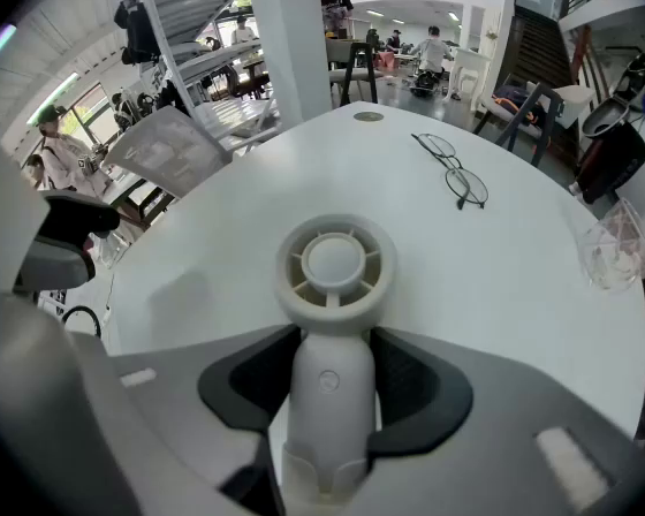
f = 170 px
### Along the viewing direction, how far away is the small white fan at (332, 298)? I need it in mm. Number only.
85

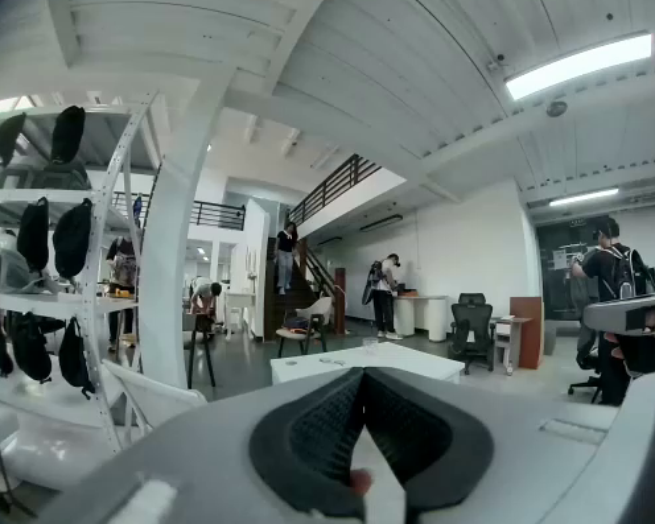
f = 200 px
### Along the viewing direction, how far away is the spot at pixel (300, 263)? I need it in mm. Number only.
5539

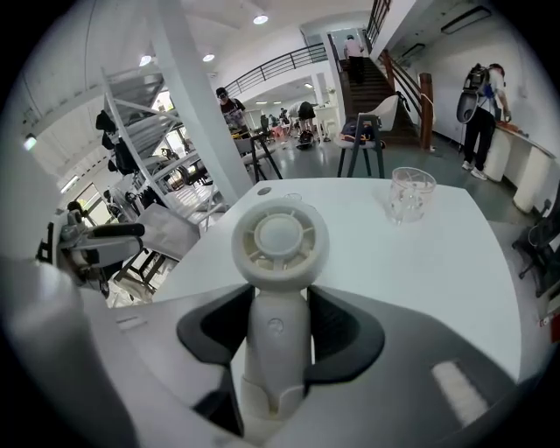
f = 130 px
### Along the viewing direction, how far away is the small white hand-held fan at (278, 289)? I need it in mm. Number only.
77

